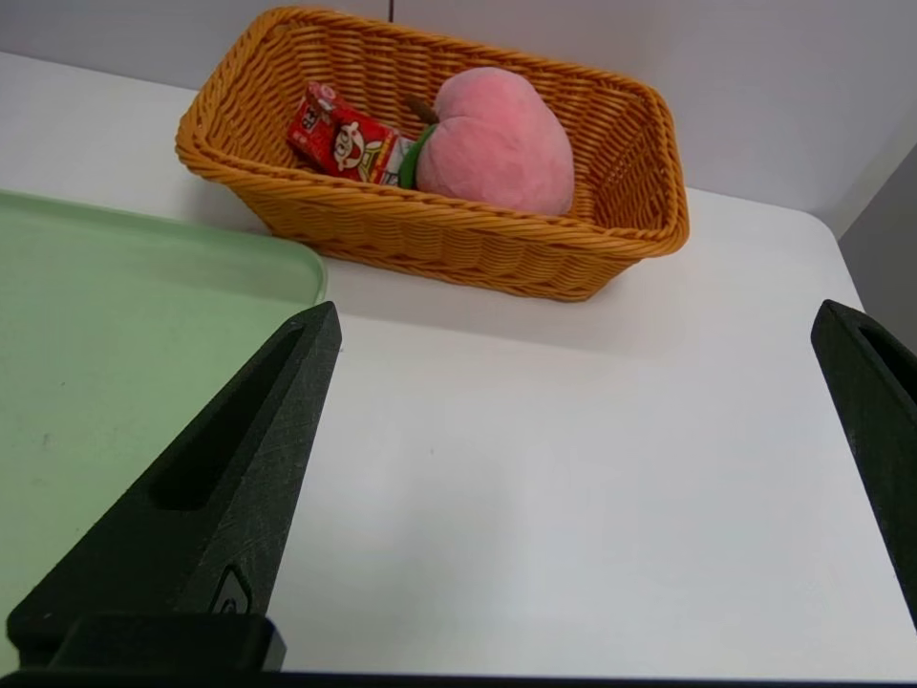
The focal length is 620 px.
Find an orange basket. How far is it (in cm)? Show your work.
Pixel: (479, 253)
Endpoints: (192, 103), (688, 212)
Size in pixels = √((688 − 192)² + (212 − 103)²) = 508 px
Real size ≈ 29.4 cm
Depth = focal length × real size / size in pixels = 620 × 29.4 / 508 = 35.9 cm
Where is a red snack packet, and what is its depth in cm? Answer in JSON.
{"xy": [342, 146], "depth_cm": 40.6}
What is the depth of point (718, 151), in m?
0.521
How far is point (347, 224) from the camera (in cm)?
36.2
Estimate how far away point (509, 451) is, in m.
0.348
